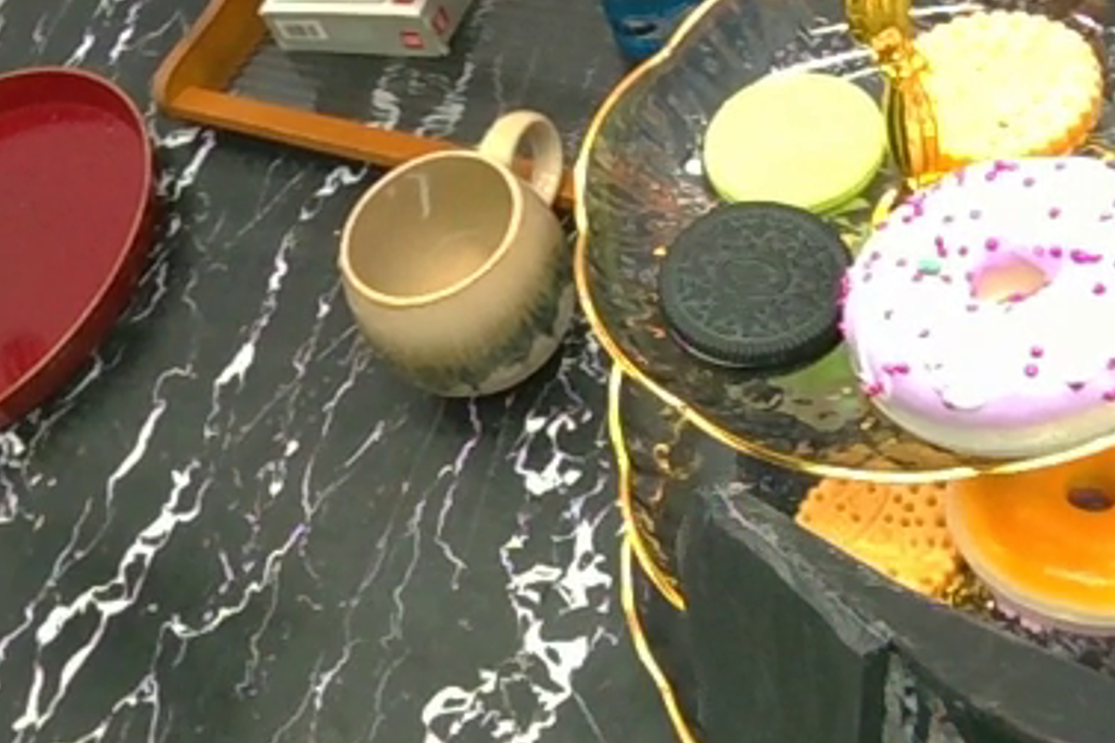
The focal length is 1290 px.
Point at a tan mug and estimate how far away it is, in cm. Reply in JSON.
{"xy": [480, 214], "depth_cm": 57.6}
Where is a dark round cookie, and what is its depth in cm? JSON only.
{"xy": [752, 267], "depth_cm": 30.1}
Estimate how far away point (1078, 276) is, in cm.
24.6
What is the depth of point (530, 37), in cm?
72.6
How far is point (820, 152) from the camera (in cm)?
31.8
